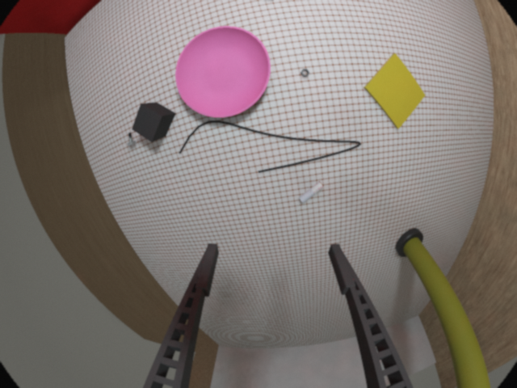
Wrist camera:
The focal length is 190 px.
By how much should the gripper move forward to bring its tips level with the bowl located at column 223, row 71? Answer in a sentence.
To be level with the bowl located at column 223, row 71, the gripper must still advance 9.7 inches.

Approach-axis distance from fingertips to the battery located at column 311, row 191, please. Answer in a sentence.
Moving straight along its axis, the tool tip reaches the level of the battery located at column 311, row 191 after 8.6 inches.

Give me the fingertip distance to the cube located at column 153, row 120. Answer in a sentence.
The distance separating the cube located at column 153, row 120 from the fingertips is 11.1 inches.

